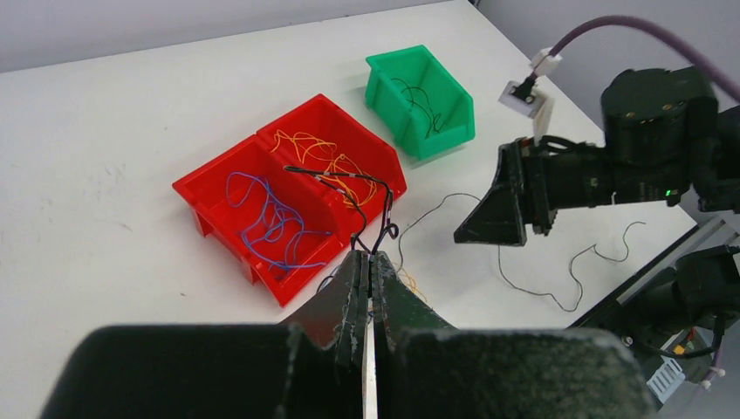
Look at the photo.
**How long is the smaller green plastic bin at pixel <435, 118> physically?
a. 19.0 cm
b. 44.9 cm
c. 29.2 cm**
a

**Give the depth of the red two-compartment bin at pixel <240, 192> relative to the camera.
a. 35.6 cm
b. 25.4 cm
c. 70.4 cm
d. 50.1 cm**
d

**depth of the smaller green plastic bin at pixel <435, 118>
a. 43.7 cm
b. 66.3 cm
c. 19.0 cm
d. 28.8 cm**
b

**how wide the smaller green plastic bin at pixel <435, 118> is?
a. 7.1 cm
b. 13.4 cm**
b

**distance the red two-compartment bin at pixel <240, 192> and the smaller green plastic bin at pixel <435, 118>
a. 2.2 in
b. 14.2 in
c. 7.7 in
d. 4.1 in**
b

